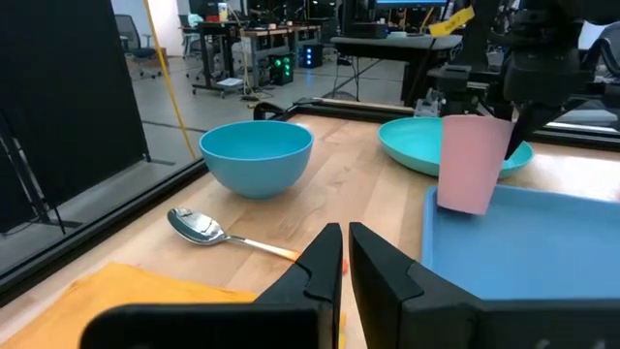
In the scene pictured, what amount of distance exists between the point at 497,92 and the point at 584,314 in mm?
372

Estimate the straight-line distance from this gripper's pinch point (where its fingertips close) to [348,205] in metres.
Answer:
0.323

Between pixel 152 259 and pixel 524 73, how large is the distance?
40.4 centimetres

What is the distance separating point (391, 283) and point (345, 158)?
0.515 meters

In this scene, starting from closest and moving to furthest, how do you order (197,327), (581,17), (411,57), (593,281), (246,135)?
(197,327) < (581,17) < (593,281) < (246,135) < (411,57)

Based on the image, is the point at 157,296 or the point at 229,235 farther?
the point at 229,235

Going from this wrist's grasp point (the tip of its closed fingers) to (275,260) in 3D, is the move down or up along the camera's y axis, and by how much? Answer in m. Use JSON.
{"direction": "down", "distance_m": 0.067}

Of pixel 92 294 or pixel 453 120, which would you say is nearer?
pixel 92 294

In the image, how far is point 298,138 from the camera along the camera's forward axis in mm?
471

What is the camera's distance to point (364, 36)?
1.433 metres

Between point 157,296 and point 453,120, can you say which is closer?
point 157,296

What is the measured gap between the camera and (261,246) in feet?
1.114

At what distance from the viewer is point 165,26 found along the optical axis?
4.675 metres

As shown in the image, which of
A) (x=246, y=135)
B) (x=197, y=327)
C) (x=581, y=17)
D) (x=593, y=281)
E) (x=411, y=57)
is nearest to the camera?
(x=197, y=327)

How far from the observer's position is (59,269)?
30.7 centimetres

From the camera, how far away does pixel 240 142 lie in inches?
19.19

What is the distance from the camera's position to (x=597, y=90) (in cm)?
29.9

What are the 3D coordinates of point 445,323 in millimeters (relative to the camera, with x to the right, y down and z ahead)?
(18, 20, 43)

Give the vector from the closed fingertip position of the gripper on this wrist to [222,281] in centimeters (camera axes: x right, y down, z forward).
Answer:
(-9.7, 8.1, 19.2)

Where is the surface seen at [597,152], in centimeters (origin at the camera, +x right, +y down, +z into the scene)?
(57.1, -5.0, 62.2)

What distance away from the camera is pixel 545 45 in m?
0.293

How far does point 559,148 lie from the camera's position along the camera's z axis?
0.636 meters

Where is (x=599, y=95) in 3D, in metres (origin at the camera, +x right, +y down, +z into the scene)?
(0.275, -0.079, 0.298)

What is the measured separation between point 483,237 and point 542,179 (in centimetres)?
23.8

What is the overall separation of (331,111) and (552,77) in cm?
57.4

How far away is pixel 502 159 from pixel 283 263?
10.84 inches

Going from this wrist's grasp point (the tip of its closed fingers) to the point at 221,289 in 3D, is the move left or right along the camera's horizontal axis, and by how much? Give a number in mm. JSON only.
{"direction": "left", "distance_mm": 94}
